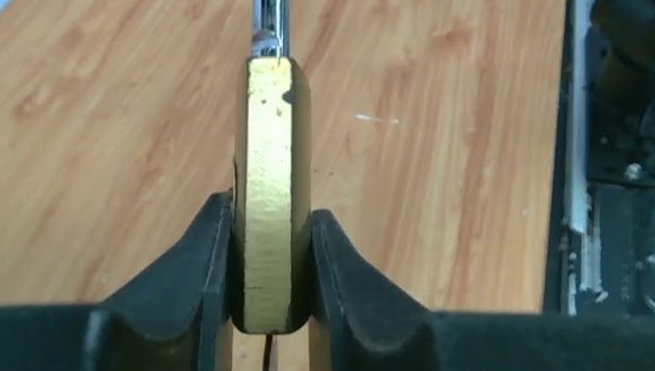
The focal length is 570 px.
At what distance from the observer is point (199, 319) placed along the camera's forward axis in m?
0.07

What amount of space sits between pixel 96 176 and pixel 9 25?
309 mm

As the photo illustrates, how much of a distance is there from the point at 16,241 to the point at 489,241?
0.42 metres

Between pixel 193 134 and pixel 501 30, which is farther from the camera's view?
pixel 501 30

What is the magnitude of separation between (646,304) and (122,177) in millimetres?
459

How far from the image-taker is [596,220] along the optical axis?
1.616 feet

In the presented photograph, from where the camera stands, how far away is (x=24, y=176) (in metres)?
0.55

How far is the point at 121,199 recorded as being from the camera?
1.739 feet

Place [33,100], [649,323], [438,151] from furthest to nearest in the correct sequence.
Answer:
1. [33,100]
2. [438,151]
3. [649,323]

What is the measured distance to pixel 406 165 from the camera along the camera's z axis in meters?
0.53

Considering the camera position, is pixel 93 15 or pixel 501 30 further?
pixel 93 15

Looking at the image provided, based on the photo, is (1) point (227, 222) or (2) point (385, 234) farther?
(2) point (385, 234)

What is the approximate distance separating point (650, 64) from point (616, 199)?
0.376 ft

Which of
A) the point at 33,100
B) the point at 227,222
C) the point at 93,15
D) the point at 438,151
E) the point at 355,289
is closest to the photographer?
the point at 355,289

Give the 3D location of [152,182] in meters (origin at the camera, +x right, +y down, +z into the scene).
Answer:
(-0.171, -0.003, 0.539)

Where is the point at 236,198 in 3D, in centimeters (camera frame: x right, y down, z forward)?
(-1.7, 0.2, 10.3)

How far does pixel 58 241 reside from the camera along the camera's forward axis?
0.51m

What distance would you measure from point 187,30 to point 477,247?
1.361 feet

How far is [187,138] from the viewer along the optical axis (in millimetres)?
568

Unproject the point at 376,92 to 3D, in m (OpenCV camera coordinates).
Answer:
(0.049, -0.097, 0.586)

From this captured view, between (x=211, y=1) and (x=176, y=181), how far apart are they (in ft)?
0.89

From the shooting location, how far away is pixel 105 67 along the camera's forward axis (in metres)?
0.63

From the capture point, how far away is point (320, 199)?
51.8cm
